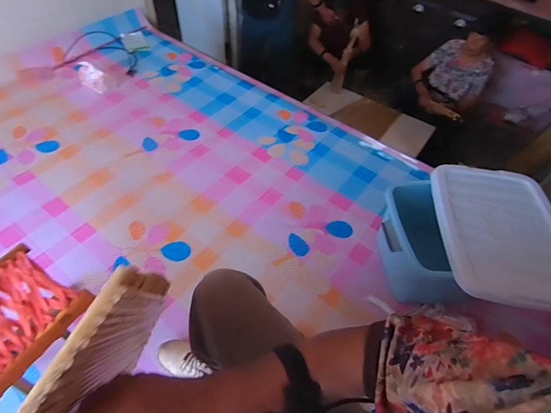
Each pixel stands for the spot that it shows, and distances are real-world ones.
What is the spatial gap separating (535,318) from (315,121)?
982mm

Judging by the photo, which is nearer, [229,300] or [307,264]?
[229,300]

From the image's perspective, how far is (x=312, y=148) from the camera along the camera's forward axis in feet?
4.239

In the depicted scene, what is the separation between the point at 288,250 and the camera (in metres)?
1.049

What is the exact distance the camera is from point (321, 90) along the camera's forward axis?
2.282 meters

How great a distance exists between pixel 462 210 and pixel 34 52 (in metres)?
1.878

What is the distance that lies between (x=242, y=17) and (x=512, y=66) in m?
1.581

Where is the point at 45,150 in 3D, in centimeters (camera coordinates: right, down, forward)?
(-84.5, -20.5, 124.6)

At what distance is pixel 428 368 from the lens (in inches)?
11.04

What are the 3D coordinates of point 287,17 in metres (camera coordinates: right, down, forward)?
(0.072, -1.148, 2.043)

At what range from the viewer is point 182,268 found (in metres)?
0.997

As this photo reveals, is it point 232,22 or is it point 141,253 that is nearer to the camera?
point 141,253

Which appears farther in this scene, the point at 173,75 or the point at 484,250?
the point at 173,75

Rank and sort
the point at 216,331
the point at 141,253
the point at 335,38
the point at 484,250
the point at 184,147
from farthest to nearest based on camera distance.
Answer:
1. the point at 335,38
2. the point at 184,147
3. the point at 141,253
4. the point at 484,250
5. the point at 216,331

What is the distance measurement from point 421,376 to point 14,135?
156.0cm

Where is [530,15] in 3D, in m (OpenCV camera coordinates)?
(1.263, -0.948, 1.654)

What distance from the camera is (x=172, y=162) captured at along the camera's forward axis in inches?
48.44

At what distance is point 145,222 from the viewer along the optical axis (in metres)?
1.086

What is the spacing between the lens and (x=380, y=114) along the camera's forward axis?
218.0cm

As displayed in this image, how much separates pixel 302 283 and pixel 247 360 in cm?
51.8

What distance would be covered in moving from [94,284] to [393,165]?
3.476ft

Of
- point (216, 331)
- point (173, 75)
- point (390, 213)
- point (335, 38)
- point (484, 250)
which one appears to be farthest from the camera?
point (335, 38)

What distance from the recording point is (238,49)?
2328 mm
